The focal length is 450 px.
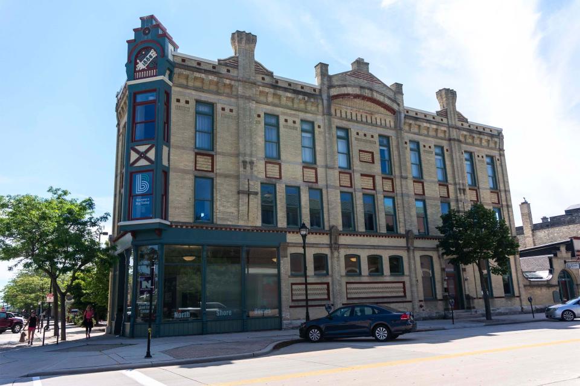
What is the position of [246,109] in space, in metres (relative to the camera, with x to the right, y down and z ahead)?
(-2.32, -4.49, 24.33)

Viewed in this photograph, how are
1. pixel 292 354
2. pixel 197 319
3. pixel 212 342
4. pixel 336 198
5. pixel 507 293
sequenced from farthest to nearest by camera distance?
pixel 507 293, pixel 336 198, pixel 197 319, pixel 212 342, pixel 292 354

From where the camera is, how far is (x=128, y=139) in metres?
21.4

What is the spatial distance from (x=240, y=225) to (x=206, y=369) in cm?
1131

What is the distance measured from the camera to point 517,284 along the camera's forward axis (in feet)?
104

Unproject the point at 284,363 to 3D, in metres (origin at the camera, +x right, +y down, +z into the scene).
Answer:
(-0.14, 4.58, 12.20)

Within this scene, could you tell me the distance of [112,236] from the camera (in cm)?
2583

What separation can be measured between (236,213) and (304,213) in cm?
413

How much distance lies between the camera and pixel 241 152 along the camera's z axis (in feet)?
77.4

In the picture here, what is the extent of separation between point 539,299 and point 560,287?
9.94 feet

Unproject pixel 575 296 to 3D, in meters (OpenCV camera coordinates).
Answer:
(22.13, 7.99, 35.12)

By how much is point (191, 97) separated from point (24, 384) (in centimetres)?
1573

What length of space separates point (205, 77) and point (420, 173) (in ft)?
51.0

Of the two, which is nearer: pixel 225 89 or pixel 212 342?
pixel 212 342

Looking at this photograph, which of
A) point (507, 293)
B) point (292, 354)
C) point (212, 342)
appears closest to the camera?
point (292, 354)

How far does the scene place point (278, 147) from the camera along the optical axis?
25.2 metres

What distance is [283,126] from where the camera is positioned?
2561 cm

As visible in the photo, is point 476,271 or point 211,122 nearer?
point 211,122

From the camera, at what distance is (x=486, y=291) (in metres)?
26.4

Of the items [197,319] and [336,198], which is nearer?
[197,319]

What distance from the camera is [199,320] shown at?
67.7 ft

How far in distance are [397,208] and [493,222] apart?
554cm

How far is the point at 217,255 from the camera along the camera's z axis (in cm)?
2188
